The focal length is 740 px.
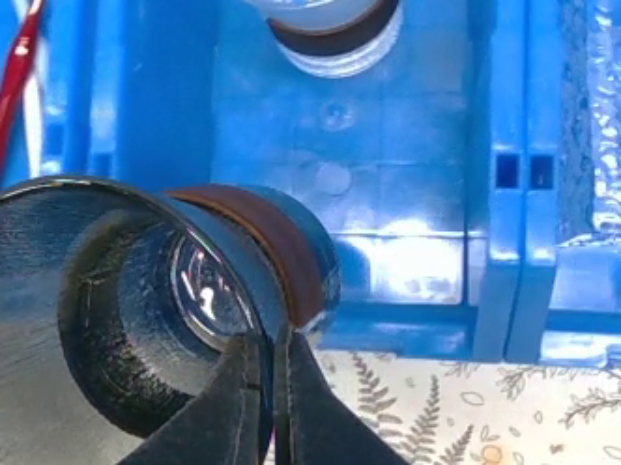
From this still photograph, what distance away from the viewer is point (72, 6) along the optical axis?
27.0 cm

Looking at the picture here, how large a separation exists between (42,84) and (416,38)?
7.54 inches

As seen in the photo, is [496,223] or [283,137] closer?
[496,223]

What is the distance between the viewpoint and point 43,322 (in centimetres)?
18.2

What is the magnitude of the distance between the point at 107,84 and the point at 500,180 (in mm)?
142

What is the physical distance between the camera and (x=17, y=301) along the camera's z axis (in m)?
0.174

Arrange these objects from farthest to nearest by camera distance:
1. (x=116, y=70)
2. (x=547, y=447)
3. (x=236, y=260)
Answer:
(x=547, y=447)
(x=116, y=70)
(x=236, y=260)

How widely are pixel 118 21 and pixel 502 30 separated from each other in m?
0.135

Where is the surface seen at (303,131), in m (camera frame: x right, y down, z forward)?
(-0.004, -0.049, 0.364)

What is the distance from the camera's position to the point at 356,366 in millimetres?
353

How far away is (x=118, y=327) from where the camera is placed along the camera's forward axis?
0.655ft

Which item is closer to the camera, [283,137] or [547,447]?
[547,447]

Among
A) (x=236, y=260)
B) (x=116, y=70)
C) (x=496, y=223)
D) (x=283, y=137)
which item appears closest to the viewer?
(x=236, y=260)

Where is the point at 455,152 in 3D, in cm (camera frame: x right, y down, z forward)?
(6.8, -3.8, 35.2)

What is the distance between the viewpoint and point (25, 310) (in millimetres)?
177

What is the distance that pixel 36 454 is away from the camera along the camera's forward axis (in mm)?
170

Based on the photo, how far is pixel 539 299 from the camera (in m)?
0.250

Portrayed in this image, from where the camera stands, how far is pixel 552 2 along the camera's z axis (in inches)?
9.56

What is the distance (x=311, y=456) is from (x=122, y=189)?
0.078 metres

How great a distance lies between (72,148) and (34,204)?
0.393ft

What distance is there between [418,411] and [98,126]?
19.6 centimetres

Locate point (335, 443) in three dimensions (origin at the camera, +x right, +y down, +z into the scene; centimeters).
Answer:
(0.3, 2.6, 8.8)

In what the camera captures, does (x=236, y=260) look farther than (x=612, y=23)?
No
